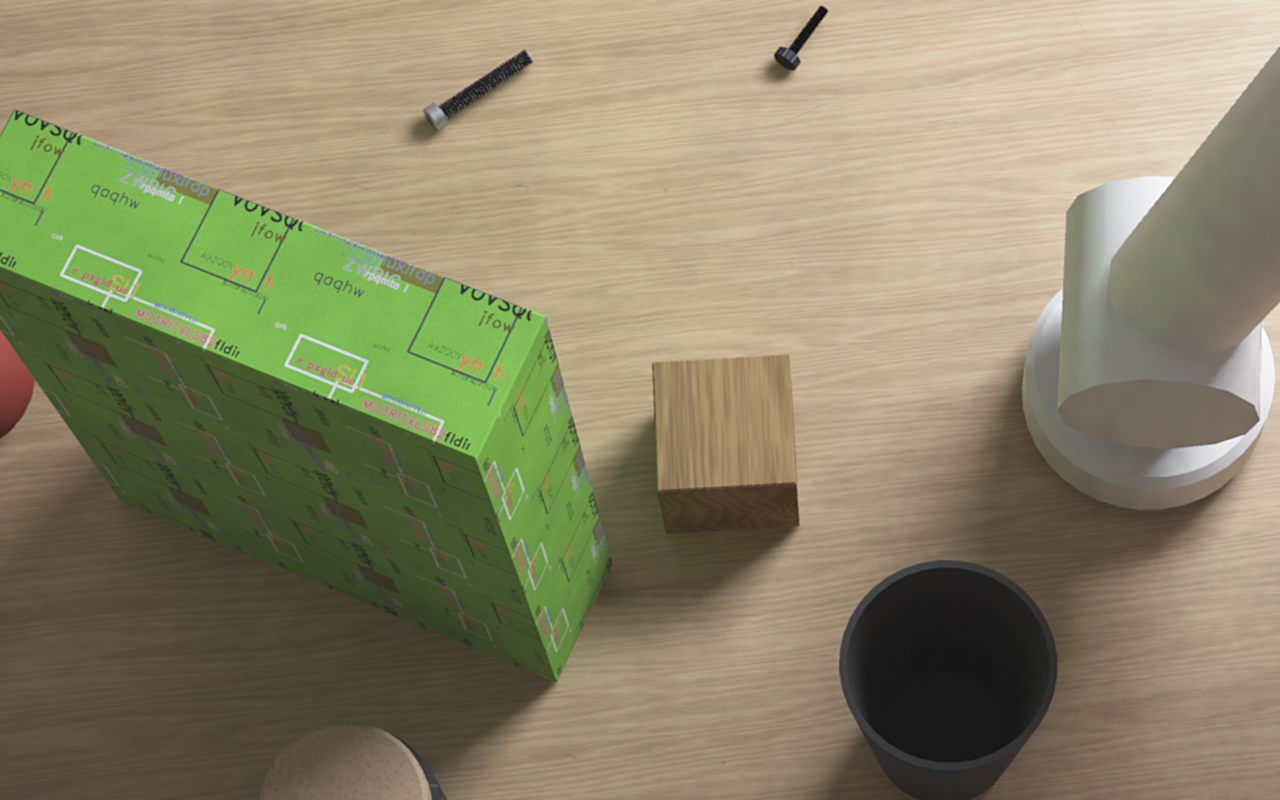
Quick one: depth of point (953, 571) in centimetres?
125 centimeters
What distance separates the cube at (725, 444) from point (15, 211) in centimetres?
33 centimeters
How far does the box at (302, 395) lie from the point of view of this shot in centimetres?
111 centimeters
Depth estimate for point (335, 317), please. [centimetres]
111 centimeters
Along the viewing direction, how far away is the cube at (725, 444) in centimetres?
133 centimeters
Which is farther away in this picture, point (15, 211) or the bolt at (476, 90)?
the bolt at (476, 90)
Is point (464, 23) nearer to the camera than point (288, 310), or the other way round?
point (288, 310)
